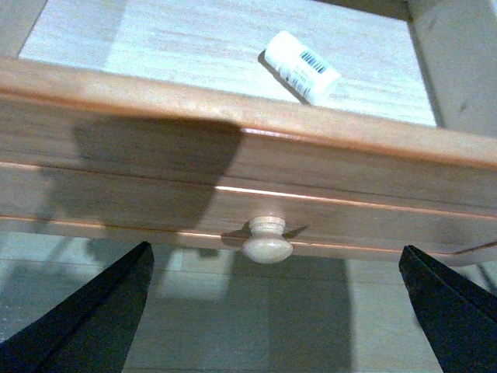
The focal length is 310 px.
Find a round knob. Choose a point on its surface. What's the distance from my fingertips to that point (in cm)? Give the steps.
Where the fingertips would meet: at (275, 256), depth ~ 10.2 cm
Round knob: at (266, 248), depth ~ 12.4 cm
Forward = object depth - fingertip depth = 12.4 - 10.2 = 2.2 cm
Right of the fingertips ~ -0.1 cm
Down from the fingertips ~ 0.2 cm
Total distance = sqrt(forward**2 + right**2 + down**2) = sqrt(2.2**2 + (-0.1)**2 + 0.2**2) = 2.2 cm
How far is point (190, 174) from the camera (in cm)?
9.8
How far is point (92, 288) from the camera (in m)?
0.076
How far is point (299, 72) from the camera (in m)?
0.203
